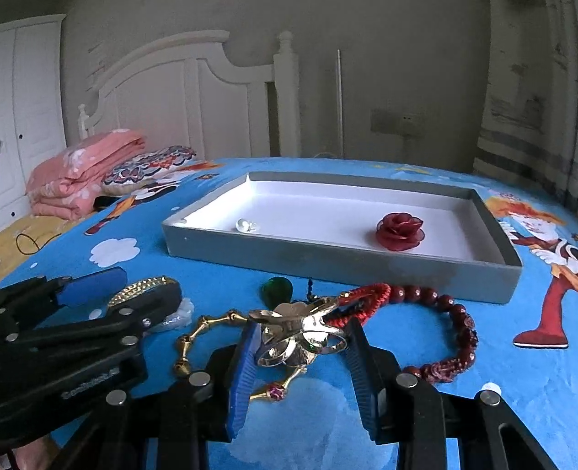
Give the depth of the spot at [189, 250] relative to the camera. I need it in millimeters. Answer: 238 millimeters
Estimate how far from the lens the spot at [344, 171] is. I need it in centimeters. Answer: 47.5 centimeters
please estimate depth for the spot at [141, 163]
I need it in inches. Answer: 33.9 inches
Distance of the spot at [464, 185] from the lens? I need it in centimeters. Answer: 40.6 centimeters
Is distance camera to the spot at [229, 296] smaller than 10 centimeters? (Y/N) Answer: N
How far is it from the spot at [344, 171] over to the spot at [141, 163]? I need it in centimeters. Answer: 73.0 centimeters
